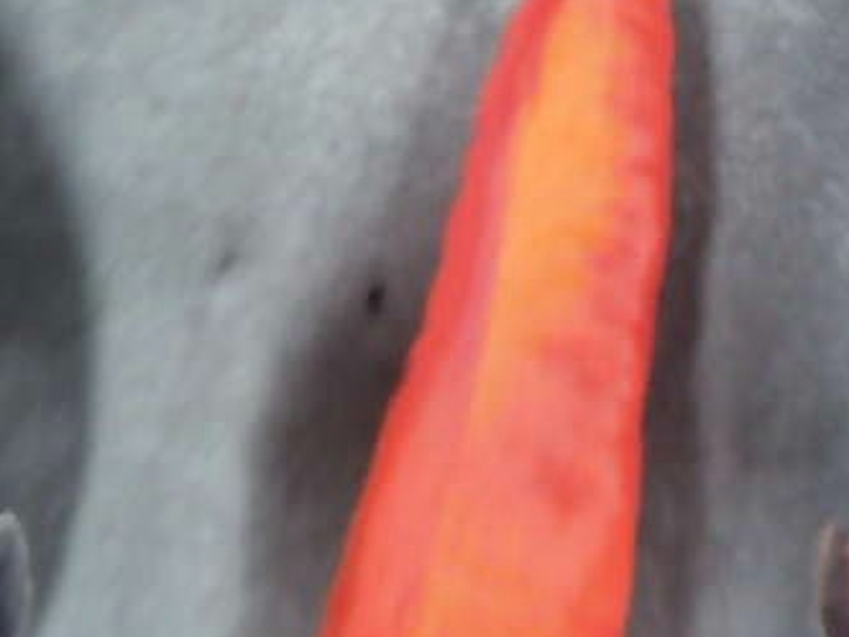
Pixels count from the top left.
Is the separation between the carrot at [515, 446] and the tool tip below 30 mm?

Yes.

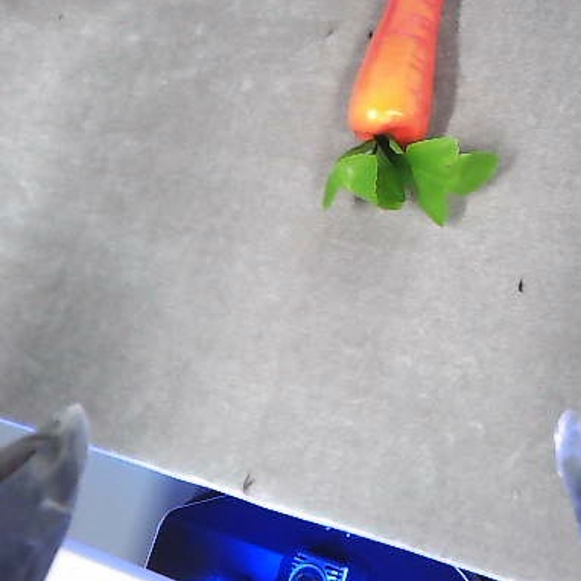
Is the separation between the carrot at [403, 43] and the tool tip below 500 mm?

Yes.

